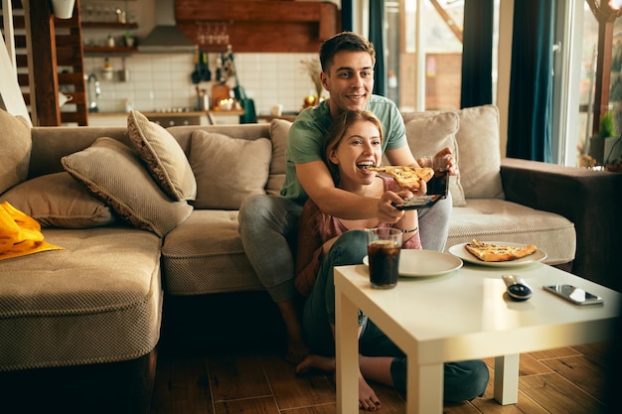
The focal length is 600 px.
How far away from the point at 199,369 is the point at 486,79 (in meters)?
3.01

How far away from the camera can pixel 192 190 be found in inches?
104

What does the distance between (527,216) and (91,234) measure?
1748 mm

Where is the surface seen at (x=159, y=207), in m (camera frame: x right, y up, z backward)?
(-0.60, 0.00, -2.36)

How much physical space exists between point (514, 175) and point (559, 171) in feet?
0.90

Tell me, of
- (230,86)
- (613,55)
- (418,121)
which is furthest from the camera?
(230,86)

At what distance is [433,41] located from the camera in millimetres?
6598

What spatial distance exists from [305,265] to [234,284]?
0.32 metres

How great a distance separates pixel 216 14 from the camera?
7.35 meters

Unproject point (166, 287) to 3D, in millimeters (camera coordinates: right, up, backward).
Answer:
(-525, -292, -2176)

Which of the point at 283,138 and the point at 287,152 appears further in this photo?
the point at 283,138

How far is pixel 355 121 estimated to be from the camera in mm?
1916

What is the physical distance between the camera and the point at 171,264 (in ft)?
7.07

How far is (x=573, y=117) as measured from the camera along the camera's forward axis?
375 centimetres

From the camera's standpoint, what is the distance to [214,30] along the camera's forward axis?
7.62m

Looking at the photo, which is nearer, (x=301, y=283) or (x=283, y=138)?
(x=301, y=283)

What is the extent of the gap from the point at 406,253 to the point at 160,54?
6.63 metres

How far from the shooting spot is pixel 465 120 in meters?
2.99

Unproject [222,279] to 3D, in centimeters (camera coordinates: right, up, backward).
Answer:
(-33, -27, -220)

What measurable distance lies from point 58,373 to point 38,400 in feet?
0.30

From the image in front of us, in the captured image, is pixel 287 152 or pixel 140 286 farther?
pixel 287 152

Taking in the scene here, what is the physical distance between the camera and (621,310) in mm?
411

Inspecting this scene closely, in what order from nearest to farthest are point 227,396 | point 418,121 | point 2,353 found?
point 2,353
point 227,396
point 418,121
